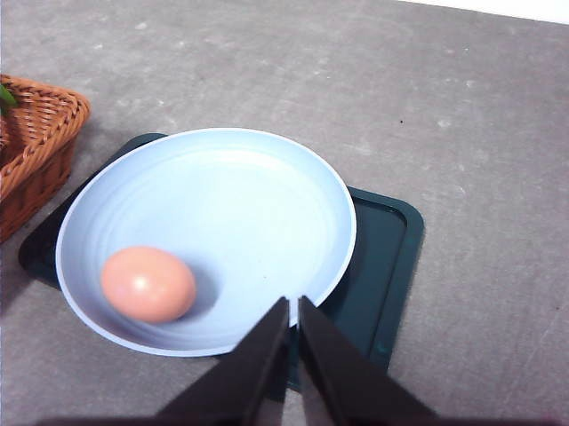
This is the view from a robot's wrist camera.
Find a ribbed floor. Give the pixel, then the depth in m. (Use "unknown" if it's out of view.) unknown
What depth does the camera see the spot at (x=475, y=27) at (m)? Approximately 0.523 meters
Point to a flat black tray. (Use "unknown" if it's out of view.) (x=387, y=248)
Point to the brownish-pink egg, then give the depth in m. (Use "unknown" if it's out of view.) (x=148, y=284), 0.226 meters
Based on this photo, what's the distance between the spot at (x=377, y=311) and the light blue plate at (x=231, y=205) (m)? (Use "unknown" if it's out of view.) Approximately 0.135 meters
